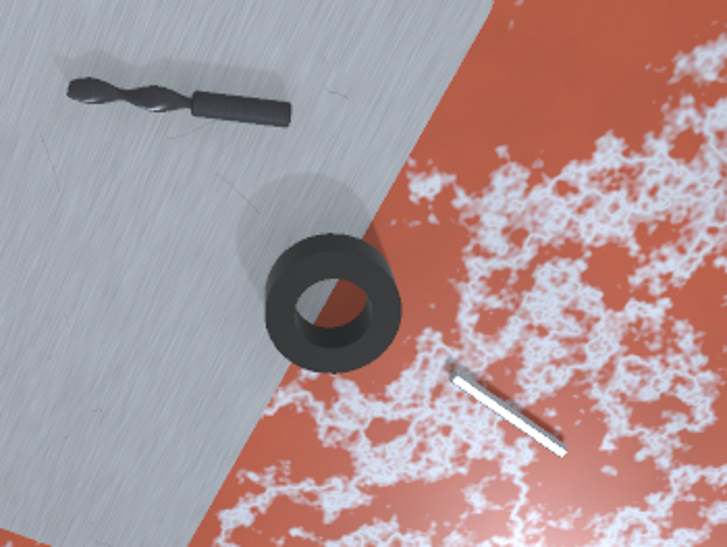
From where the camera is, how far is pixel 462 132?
357 millimetres

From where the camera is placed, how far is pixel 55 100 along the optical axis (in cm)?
33.4

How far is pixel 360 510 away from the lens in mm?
430

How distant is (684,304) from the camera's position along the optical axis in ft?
1.313

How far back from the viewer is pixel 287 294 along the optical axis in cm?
35.7

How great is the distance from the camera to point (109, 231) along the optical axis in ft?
1.176

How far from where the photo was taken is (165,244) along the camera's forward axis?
363 millimetres
